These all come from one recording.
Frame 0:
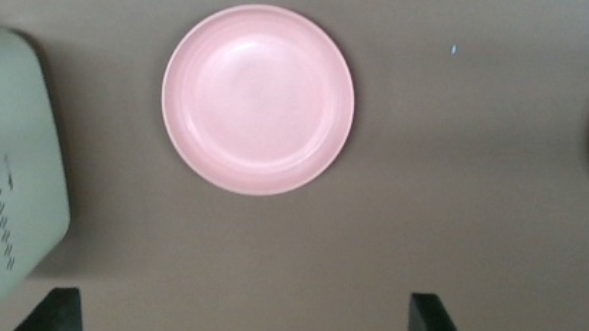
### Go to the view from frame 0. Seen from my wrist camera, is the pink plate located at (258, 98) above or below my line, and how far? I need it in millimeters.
41 mm up

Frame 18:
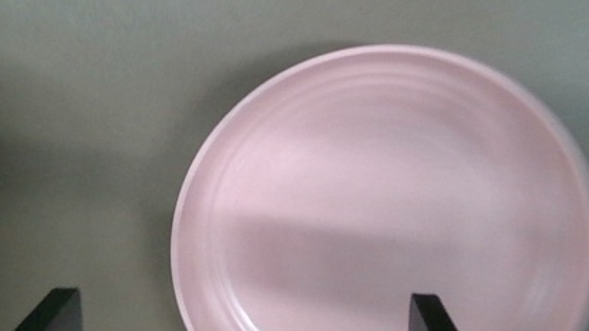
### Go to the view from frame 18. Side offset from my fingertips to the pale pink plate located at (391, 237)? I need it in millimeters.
66 mm to the right

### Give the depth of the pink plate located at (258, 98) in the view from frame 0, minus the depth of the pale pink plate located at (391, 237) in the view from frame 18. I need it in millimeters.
314 mm

